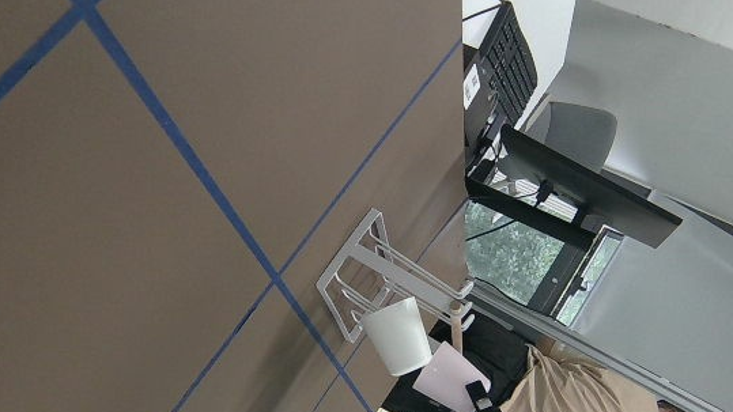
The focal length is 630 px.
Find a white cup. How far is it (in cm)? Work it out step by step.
Location: (395, 327)
Endpoints: (386, 306), (412, 370)
Span in pixels = sqrt((412 - 386)^2 + (370 - 306)^2) = 69 px
Physical span: about 8.5 cm
Distance from the camera = focal length * physical span / span in pixels = 630 * 8.5 / 69 = 77.6 cm
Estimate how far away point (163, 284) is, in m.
0.539
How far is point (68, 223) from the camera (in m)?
0.420
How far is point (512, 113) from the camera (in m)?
1.483
